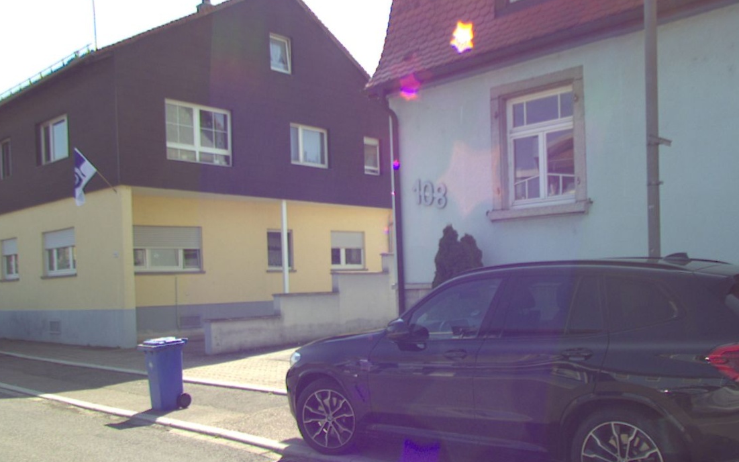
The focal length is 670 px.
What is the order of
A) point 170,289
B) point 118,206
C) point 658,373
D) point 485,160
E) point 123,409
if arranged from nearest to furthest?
point 658,373, point 123,409, point 485,160, point 118,206, point 170,289

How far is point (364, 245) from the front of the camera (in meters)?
24.2

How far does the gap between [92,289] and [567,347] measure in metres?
16.5

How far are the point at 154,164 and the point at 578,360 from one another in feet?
51.2

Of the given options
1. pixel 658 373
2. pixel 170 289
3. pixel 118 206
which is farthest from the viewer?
pixel 170 289

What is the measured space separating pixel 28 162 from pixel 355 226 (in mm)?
10642

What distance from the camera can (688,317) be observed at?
411 centimetres

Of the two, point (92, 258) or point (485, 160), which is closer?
point (485, 160)

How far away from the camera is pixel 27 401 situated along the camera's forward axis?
10.4 meters

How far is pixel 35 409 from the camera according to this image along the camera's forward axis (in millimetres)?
9429

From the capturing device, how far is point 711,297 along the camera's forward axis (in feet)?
13.0

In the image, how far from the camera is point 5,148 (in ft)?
76.2

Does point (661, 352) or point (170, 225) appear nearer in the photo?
point (661, 352)

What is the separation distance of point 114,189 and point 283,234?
215 inches

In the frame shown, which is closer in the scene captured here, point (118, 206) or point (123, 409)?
point (123, 409)

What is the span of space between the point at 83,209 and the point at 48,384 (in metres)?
7.82

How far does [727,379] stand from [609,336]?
766mm

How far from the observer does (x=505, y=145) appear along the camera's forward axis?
10.1 metres

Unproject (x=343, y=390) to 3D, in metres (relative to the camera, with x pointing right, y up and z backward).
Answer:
(-0.24, -1.41, -6.00)

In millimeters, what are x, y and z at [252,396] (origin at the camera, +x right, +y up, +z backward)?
(-1718, -2356, -9649)

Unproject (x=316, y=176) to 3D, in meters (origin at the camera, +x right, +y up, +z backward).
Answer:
(-1.72, 1.70, -22.11)

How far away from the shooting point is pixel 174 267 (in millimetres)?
24232

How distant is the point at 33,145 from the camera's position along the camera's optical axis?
20.7 m
